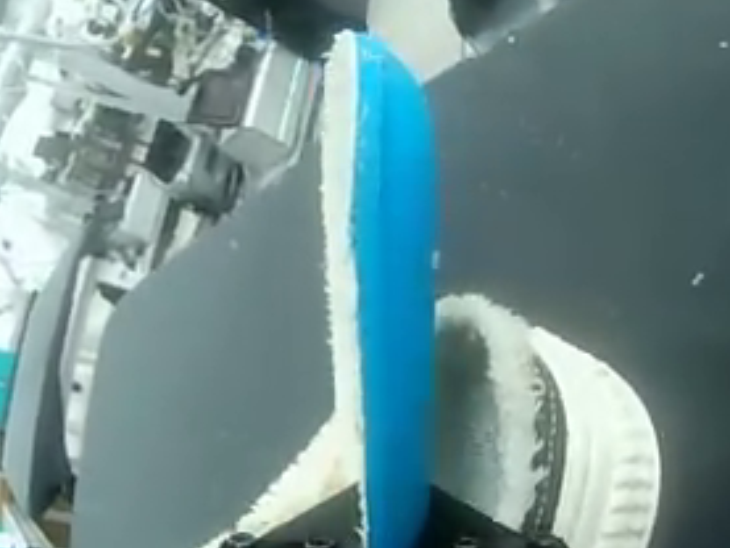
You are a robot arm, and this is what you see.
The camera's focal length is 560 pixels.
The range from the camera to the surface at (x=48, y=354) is 108.5 centimetres.
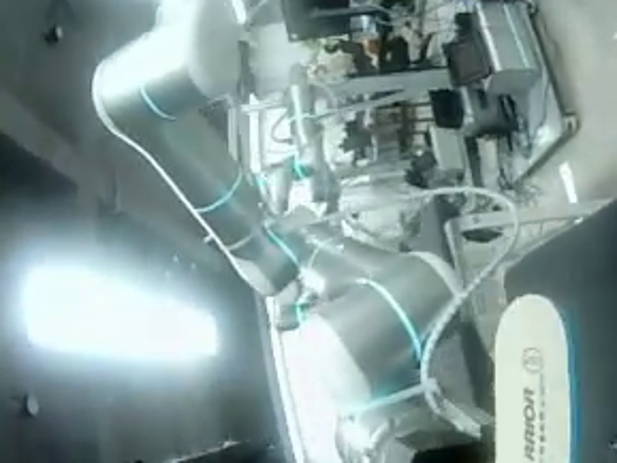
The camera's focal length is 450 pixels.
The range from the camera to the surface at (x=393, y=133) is 361.2 centimetres.
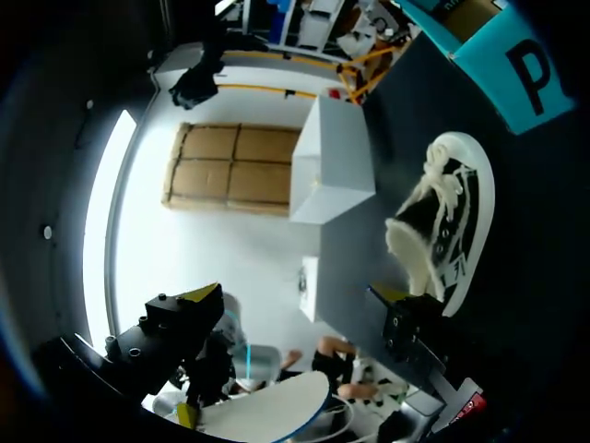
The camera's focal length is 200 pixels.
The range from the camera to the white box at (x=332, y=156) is 42.8 centimetres.
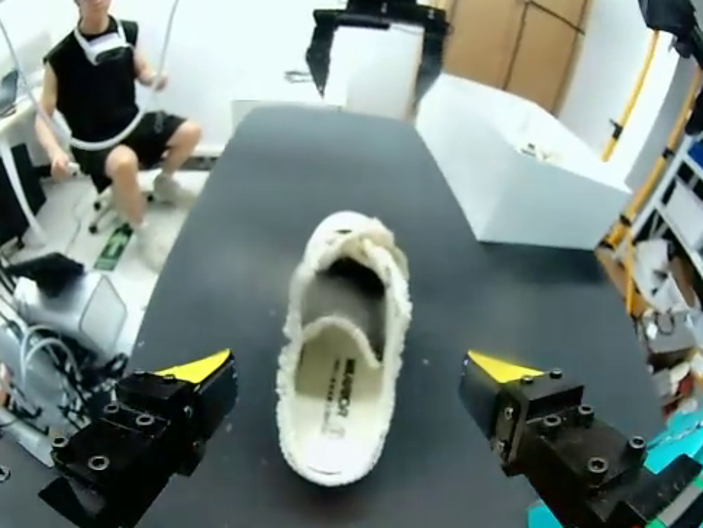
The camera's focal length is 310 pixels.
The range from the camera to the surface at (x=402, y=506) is 17.9 centimetres.
